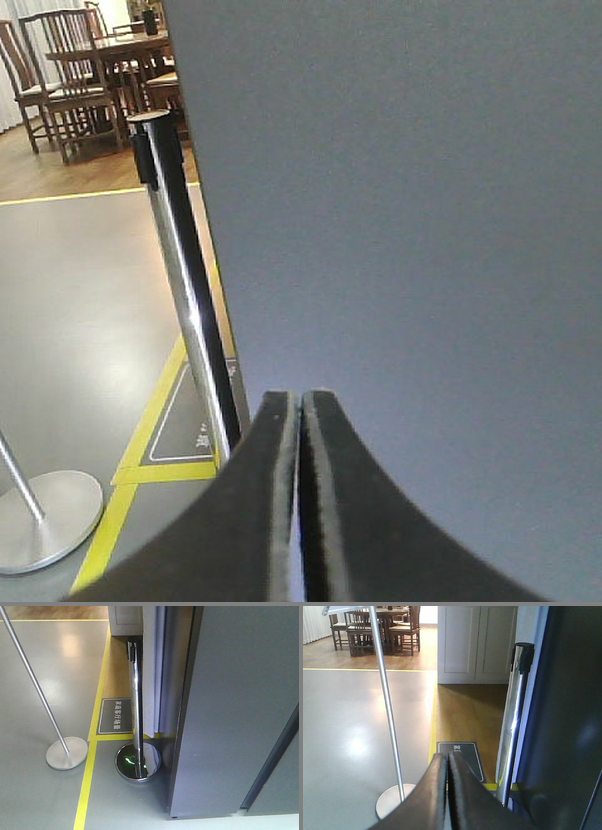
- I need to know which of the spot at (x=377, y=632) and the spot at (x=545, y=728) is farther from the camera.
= spot at (x=545, y=728)
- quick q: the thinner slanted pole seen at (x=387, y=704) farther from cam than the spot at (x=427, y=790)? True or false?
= True.
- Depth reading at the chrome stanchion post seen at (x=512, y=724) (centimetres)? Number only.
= 96
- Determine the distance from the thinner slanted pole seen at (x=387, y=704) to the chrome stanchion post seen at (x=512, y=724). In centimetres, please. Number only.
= 51
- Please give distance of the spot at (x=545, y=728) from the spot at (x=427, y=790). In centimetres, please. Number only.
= 101
